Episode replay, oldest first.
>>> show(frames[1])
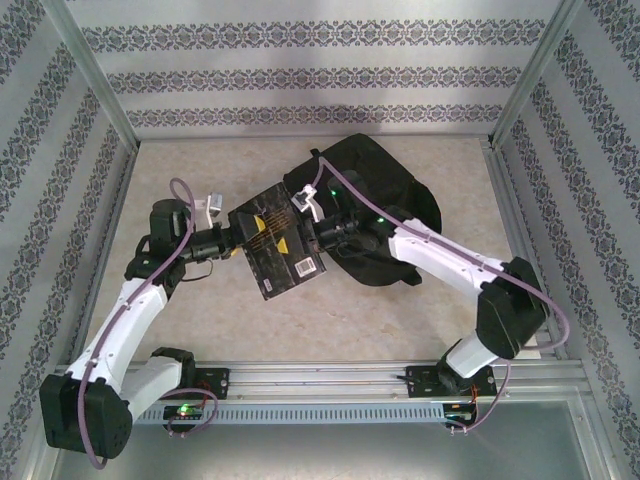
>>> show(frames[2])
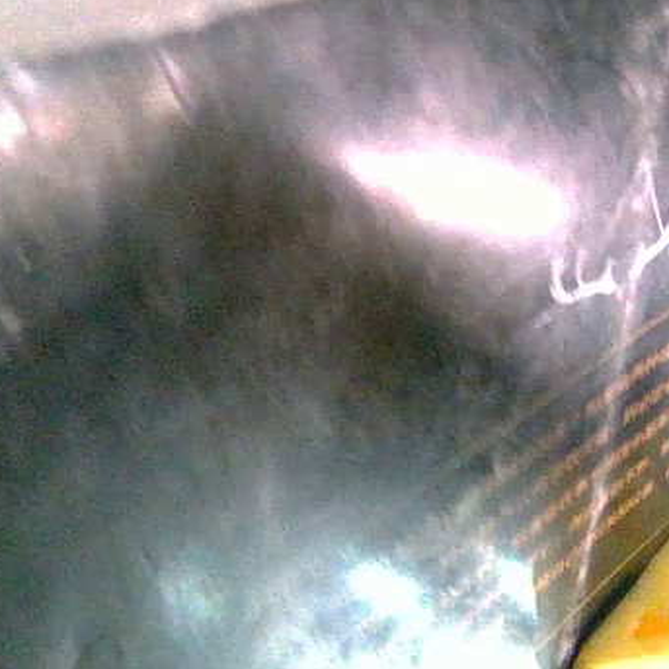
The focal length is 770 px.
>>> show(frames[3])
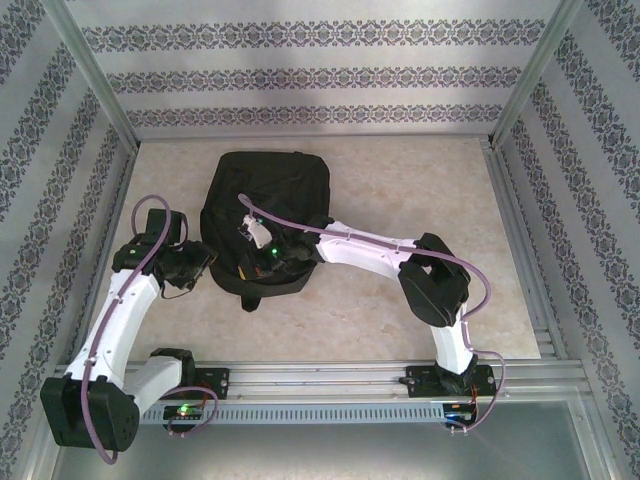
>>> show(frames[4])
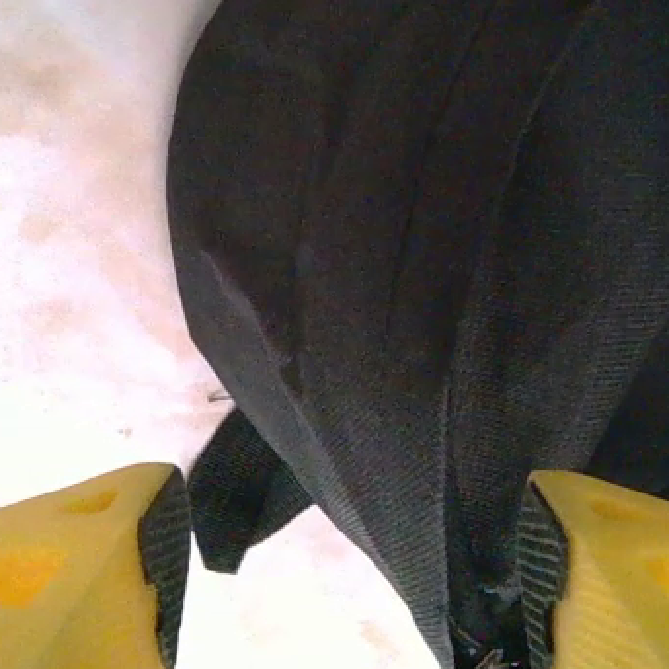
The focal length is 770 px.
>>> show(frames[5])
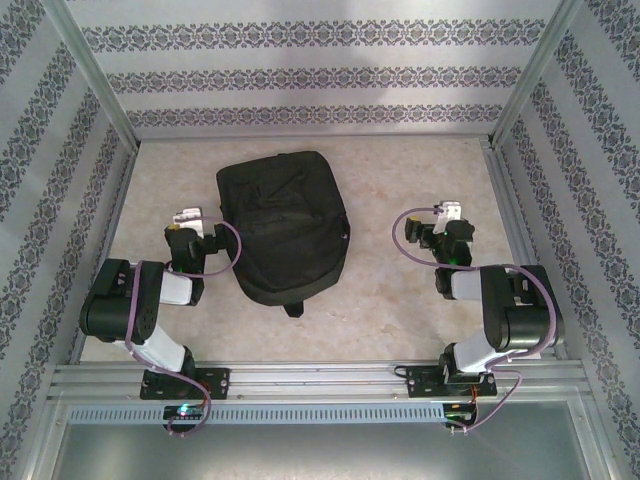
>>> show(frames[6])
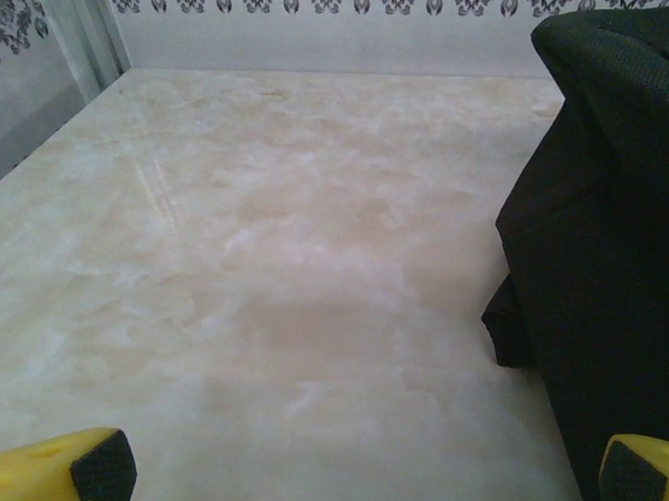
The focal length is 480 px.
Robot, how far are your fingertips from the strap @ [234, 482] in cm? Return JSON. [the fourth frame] {"estimate_cm": 14.5}
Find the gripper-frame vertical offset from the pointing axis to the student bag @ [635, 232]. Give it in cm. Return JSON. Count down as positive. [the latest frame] {"down_cm": -2.8}
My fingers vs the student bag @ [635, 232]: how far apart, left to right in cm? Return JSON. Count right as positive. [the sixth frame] {"right_cm": 7.4}
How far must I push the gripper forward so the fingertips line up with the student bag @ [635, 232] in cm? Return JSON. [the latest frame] {"estimate_cm": 5.4}
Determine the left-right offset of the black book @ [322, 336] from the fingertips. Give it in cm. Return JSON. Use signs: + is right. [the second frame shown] {"right_cm": -0.3}
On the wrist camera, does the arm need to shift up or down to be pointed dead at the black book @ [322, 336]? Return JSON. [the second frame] {"estimate": "up"}
